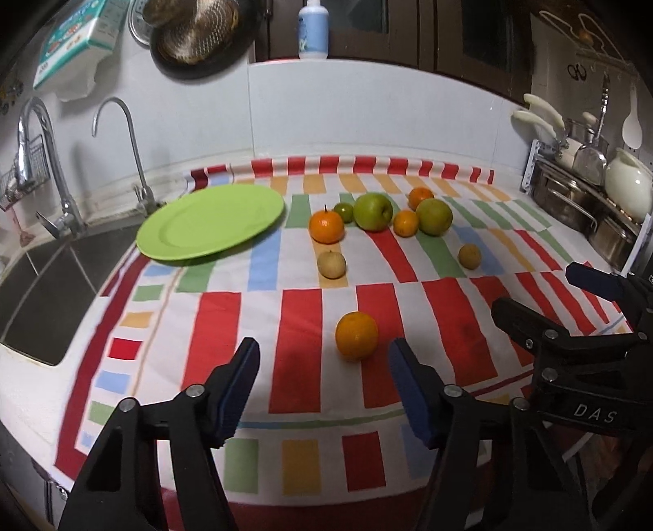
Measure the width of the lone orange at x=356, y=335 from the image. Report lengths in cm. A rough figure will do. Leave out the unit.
3

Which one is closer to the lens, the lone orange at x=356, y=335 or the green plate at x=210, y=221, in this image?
lone orange

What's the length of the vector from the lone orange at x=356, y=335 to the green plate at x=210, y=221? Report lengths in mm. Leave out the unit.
277

